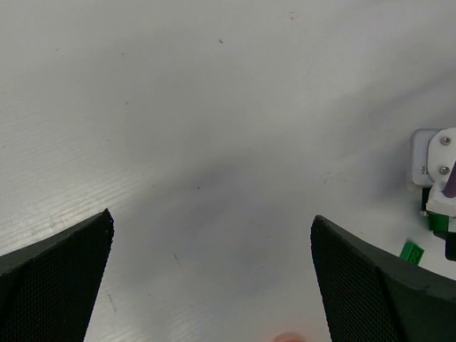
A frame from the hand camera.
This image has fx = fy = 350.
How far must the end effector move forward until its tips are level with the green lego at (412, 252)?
About 0.089 metres, forward only.
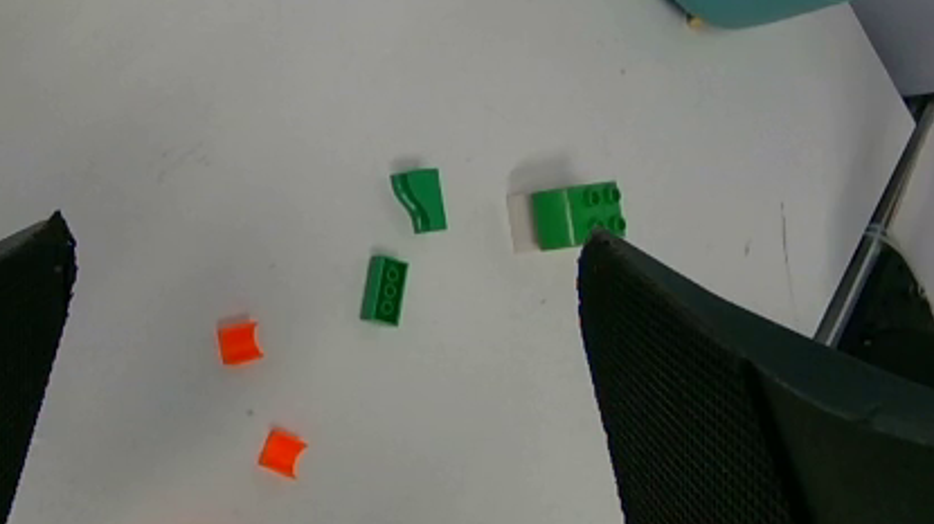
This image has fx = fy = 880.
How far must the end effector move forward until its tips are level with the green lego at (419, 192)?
About 0.177 metres, forward only.
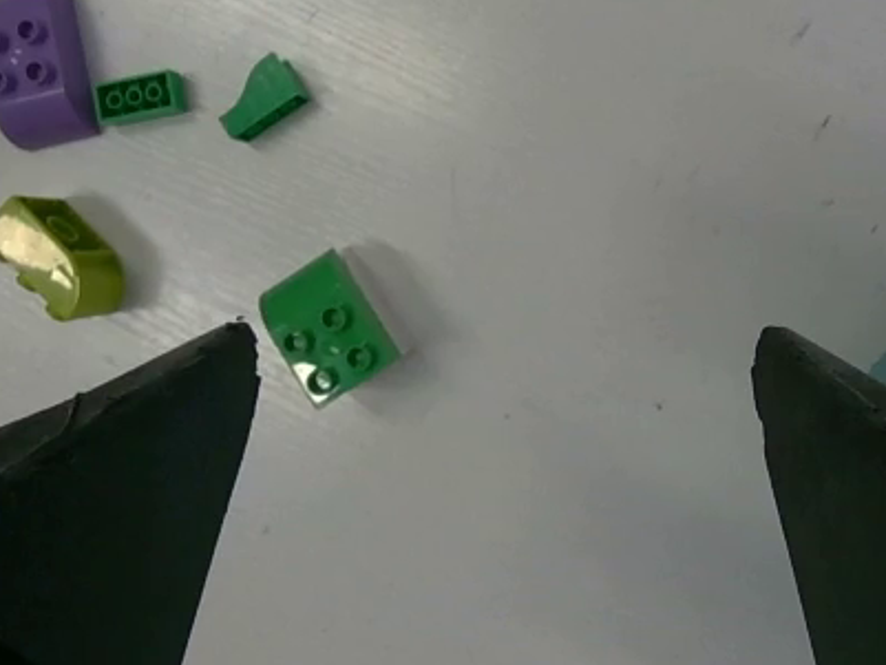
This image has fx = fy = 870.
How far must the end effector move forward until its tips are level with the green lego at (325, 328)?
About 0.086 metres, forward only.
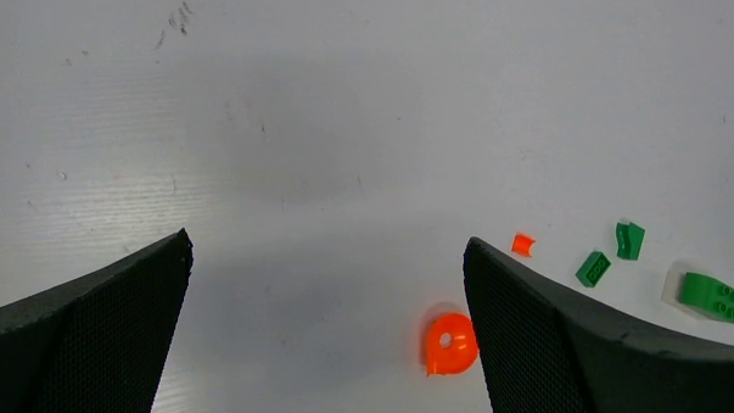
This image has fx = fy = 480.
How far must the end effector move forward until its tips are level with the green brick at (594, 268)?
About 0.141 metres, forward only.
